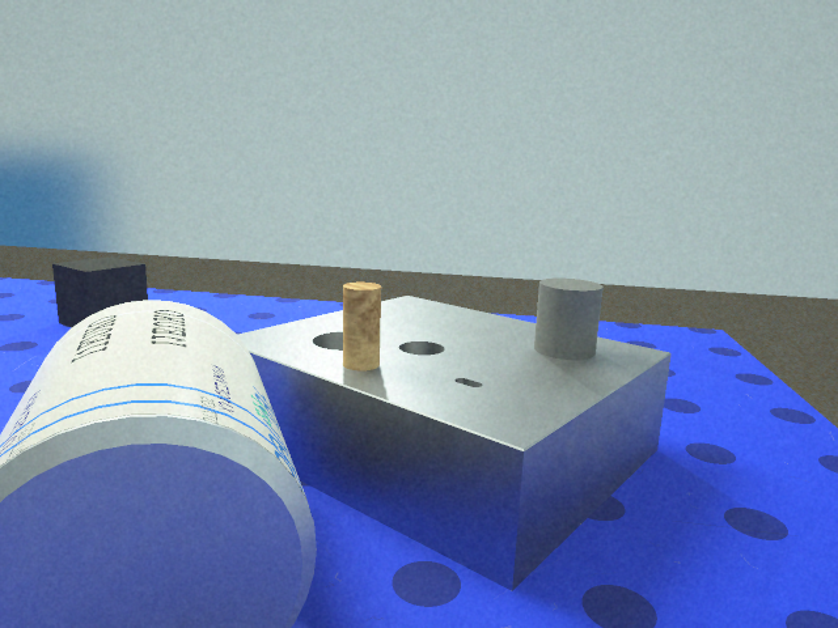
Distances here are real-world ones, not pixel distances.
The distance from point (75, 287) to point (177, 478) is 0.354 m.
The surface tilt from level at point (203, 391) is 26°.
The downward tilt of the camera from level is 14°.
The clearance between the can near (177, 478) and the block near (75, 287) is 0.224 m.
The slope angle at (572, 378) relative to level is 0°.
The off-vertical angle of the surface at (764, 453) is 90°.
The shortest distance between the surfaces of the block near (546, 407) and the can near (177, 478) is 0.009 m.
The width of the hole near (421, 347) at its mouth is 0.019 m.
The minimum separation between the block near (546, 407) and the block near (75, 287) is 0.196 m.
